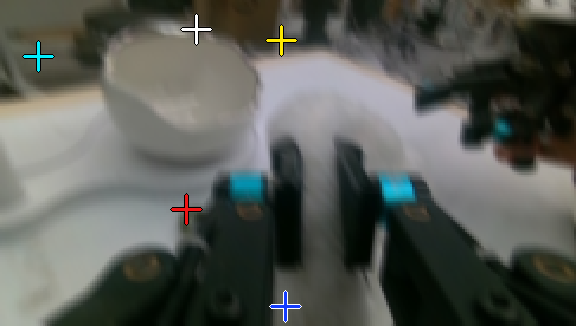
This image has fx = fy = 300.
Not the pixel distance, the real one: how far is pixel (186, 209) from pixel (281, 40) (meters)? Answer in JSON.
{"estimate_m": 2.291}
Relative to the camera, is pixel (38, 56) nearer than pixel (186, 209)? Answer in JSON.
{"estimate": false}
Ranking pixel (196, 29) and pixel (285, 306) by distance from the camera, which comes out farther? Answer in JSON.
{"estimate": "pixel (196, 29)"}
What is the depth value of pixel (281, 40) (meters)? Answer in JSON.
{"estimate_m": 2.310}
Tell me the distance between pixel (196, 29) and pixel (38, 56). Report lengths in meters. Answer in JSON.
{"estimate_m": 2.148}
